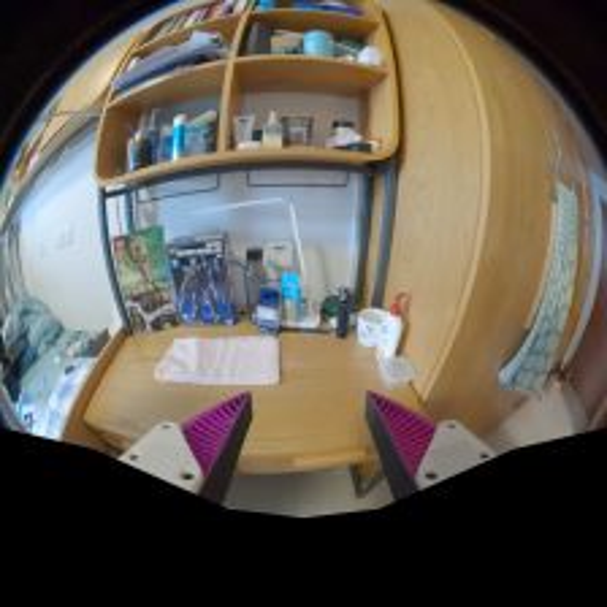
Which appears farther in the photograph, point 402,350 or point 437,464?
point 402,350

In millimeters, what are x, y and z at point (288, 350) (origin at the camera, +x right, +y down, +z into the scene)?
(-45, 142, 692)

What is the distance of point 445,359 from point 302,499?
0.998 meters

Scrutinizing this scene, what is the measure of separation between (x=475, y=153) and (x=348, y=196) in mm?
568

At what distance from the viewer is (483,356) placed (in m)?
0.444

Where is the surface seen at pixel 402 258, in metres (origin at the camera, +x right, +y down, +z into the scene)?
(0.268, -0.120, 0.600)

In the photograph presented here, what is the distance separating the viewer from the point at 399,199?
566 millimetres

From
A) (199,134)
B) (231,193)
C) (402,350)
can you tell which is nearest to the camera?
(199,134)

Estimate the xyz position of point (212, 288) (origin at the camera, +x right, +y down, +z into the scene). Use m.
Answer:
(-0.290, -0.045, 0.716)

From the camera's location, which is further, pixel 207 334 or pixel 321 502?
pixel 321 502

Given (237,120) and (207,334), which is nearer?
(237,120)

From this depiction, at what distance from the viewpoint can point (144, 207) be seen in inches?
28.05

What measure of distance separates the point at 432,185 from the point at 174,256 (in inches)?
28.35

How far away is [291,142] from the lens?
57.7 centimetres

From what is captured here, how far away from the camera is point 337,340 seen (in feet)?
2.432

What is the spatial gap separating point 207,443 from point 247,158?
60.8 centimetres

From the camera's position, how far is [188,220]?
0.768 m

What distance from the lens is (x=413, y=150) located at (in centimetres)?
44.4

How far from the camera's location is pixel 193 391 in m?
0.527

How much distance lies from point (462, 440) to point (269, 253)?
798 mm

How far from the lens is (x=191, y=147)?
18.15 inches

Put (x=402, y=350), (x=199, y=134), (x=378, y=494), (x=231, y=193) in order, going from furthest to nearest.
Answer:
(x=378, y=494) → (x=231, y=193) → (x=402, y=350) → (x=199, y=134)

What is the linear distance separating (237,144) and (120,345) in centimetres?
76.4
